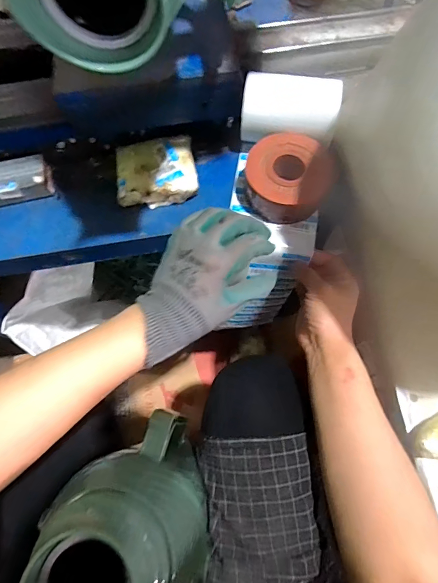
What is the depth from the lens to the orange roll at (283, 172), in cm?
43.7
